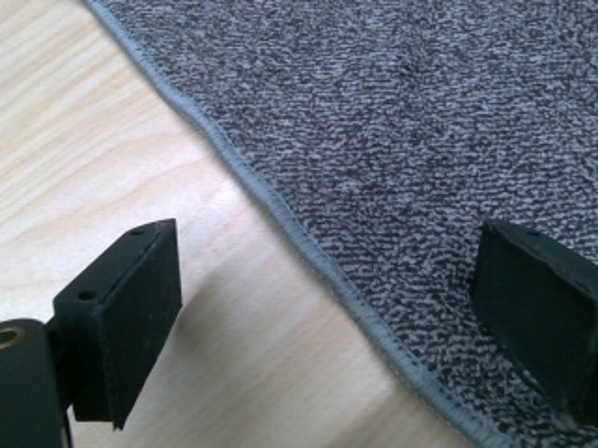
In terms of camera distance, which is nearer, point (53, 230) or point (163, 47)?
point (53, 230)

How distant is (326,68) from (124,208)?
0.081 meters

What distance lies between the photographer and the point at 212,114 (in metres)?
0.132

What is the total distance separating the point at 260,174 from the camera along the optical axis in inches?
4.84

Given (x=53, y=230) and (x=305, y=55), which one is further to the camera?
(x=305, y=55)

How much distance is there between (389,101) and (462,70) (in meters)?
0.029

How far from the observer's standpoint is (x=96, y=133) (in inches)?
5.17

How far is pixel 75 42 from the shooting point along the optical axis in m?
0.148

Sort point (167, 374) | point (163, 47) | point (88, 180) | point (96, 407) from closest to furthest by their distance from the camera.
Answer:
point (96, 407)
point (167, 374)
point (88, 180)
point (163, 47)

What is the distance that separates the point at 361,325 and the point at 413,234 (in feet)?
0.097

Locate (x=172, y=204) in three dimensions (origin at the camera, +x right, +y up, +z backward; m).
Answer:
(-0.038, 0.006, -0.120)

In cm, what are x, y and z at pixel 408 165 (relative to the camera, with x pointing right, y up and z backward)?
(3.3, 1.8, -12.2)

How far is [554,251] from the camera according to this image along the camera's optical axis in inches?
2.99

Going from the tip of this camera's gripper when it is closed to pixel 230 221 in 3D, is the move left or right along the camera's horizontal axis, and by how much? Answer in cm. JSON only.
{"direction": "left", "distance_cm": 2.7}

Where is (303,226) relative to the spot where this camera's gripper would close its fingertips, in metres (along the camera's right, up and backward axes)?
(-0.006, 0.007, -0.002)

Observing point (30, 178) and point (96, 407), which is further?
point (30, 178)

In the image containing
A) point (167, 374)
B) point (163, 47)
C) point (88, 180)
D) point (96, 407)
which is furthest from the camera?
point (163, 47)

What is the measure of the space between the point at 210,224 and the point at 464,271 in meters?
0.069

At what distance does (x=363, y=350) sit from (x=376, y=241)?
0.096 feet

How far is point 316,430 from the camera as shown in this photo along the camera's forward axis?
9.6 cm

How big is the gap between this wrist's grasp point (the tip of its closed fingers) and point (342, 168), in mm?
26

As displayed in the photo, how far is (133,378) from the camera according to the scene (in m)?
0.071

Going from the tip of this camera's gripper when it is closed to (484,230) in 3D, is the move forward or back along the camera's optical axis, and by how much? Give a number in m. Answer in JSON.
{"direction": "back", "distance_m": 0.027}

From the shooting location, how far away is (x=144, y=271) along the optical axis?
0.075 metres

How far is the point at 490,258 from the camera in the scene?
8.5 cm

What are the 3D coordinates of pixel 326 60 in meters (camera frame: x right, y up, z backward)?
(0.009, 0.056, -0.140)

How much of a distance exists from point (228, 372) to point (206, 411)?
0.010 metres
